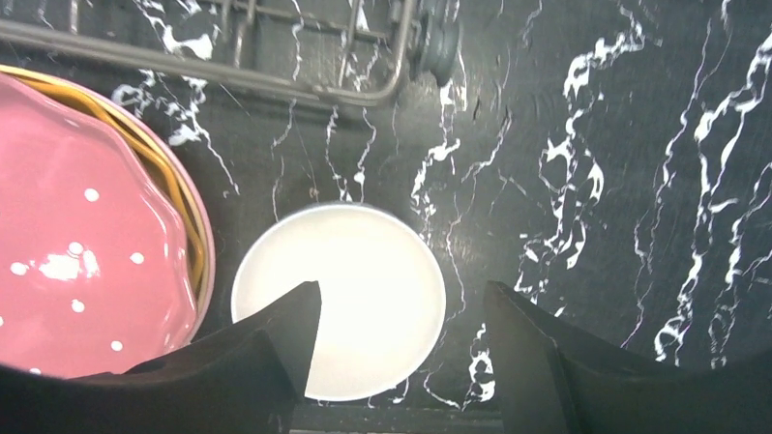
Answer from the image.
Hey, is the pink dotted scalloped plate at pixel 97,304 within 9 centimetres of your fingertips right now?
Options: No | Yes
No
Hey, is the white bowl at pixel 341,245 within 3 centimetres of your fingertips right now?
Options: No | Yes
No
